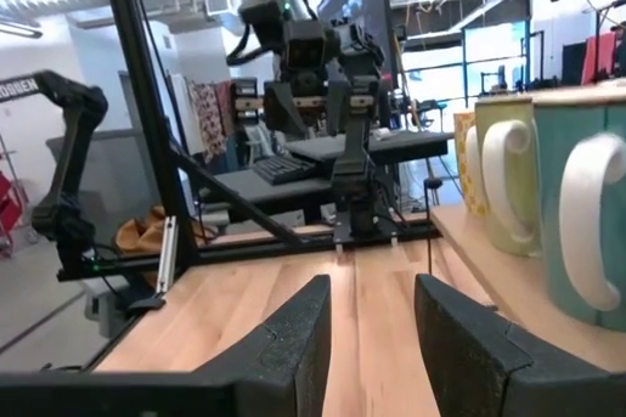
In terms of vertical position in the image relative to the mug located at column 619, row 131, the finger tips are further down.
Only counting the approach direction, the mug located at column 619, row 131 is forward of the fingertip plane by 77 mm.
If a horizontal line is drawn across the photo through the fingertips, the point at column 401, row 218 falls above it.
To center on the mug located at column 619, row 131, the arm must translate right.
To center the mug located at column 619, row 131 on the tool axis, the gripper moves 110 mm right and 32 mm up.
